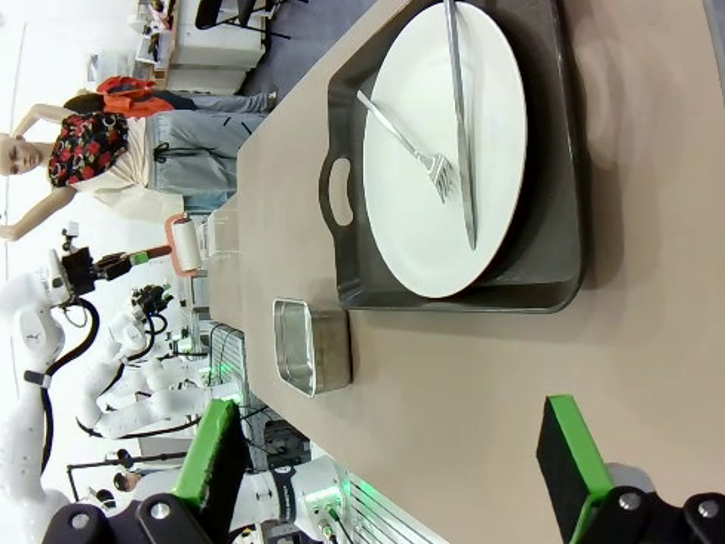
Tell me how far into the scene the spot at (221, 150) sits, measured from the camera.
Roughly 1.919 m

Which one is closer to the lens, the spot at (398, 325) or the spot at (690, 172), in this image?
The spot at (690, 172)

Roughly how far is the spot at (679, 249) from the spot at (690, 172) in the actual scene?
Roughly 0.044 m

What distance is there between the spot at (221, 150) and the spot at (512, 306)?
Roughly 1.741 m

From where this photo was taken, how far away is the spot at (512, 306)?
Roughly 0.367 m

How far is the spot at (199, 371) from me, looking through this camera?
Roughly 2.890 m

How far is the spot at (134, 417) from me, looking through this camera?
Roughly 2.064 m

